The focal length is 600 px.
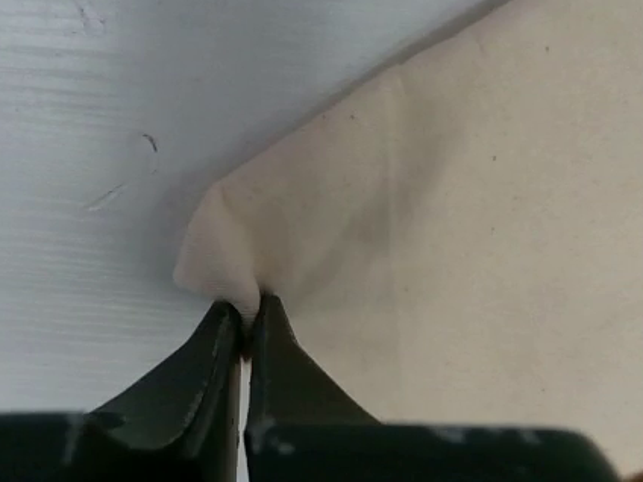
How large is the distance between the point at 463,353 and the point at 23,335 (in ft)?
0.389

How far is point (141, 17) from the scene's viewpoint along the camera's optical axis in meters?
0.100

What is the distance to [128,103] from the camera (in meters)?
0.110

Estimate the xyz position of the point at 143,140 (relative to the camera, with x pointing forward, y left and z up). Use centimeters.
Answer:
(11.5, 3.5, 2.0)

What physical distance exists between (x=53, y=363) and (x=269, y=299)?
6.5 centimetres

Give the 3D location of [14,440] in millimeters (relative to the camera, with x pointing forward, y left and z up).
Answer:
(31, 17, -11)

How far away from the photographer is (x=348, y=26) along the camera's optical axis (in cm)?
10.7

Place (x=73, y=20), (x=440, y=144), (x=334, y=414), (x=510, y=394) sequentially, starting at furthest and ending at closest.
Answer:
(x=510, y=394) → (x=440, y=144) → (x=73, y=20) → (x=334, y=414)

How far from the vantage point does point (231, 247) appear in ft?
0.439

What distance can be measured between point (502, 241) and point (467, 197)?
0.058 ft

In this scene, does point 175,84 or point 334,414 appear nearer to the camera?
point 334,414

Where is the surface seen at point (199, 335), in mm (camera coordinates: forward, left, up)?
(110, 23, -18)

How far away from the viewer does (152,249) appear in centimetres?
13.3

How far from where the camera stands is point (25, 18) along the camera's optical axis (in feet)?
0.319

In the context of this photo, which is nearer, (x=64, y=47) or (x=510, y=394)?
(x=64, y=47)

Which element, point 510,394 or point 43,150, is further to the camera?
point 510,394

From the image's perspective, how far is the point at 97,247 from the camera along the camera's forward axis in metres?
0.130

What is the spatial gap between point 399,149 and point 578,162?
0.134ft

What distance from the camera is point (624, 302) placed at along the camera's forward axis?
6.60 inches

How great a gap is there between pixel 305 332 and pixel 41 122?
0.270ft

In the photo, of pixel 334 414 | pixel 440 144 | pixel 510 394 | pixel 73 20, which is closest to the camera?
pixel 334 414

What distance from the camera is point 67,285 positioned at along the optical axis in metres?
0.137

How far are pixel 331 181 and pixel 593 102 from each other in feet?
0.181
